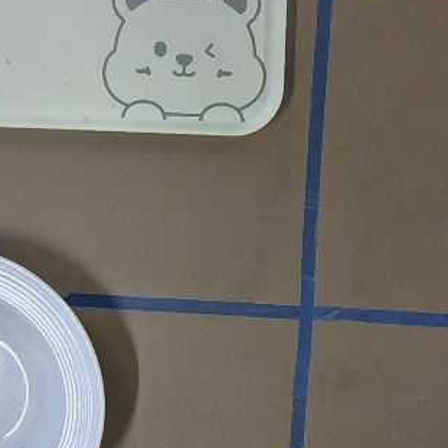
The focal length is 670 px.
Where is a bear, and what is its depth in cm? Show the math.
Position in the image: (182, 61)
Opposite edges: (113, 48), (255, 48)
Apparent size = 255 − 113 = 142 px
Real size ≈ 10.2 cm
Depth = focal length × real size / apparent size = 670 × 10.2 / 142 = 48.1 cm
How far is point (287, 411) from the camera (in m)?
0.499
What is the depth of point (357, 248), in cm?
48.9
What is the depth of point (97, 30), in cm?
47.8
